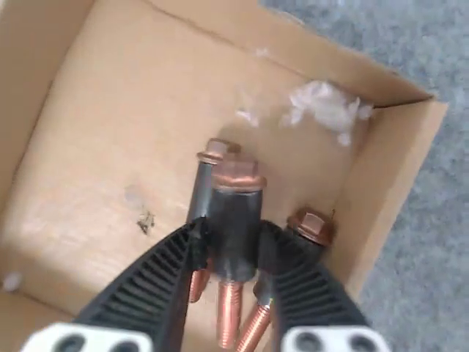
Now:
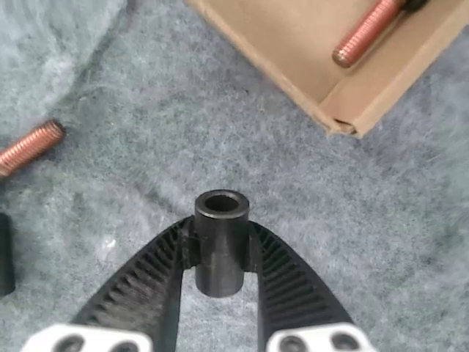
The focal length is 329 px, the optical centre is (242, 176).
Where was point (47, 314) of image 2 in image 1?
out of view
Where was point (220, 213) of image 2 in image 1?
moved
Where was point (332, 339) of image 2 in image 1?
on the gripper
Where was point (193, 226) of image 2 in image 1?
on the gripper
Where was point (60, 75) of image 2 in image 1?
out of view
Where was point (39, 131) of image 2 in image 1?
out of view
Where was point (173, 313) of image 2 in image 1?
on the gripper
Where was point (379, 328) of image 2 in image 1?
out of view
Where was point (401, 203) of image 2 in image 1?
out of view
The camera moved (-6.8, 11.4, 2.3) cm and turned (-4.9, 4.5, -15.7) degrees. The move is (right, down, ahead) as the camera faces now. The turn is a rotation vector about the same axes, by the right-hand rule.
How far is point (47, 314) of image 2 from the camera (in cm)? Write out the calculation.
In image 1: out of view, so can't triangulate
Depth by eye ≈ 15.3 cm
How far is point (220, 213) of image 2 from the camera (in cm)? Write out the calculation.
In image 1: it moved, so can't triangulate
Depth by eye ≈ 10.9 cm
